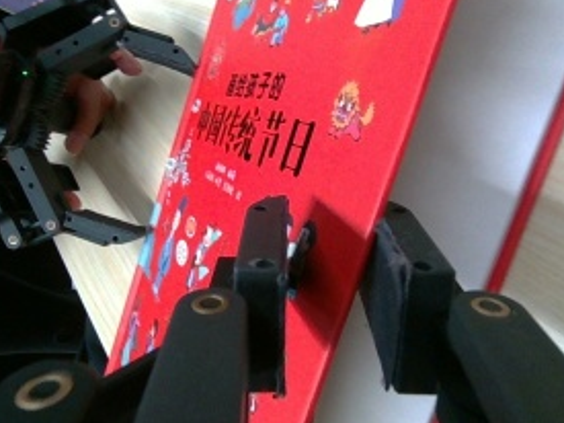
Query: How far does the spot at column 150, row 72 lie from the point of view of this shot (mm)?
Result: 282 mm
Query: What's the camera's distance to the spot at column 409, row 296 (mm)?
Result: 69 mm
Query: When you look at this picture and think about how far things are from the camera, which would you say is nearer, the spot at column 185, row 187 or the spot at column 419, row 155?
Result: the spot at column 419, row 155
Query: How far does the camera sit from the spot at column 429, row 157 (mm)?
Result: 142 mm
